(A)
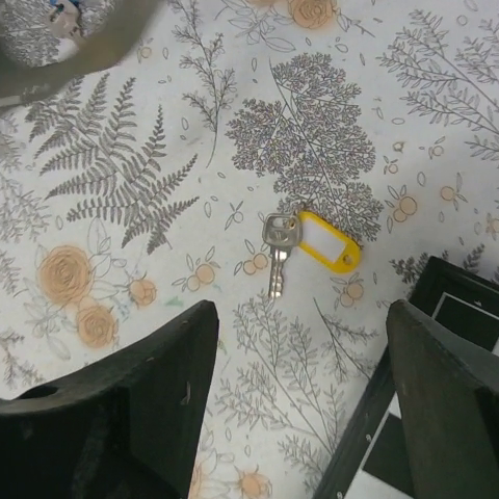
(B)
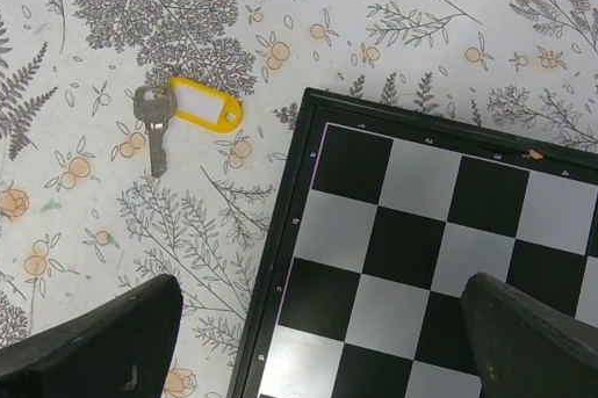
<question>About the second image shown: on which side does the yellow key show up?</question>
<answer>left</answer>
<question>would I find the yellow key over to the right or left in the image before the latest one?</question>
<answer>right</answer>
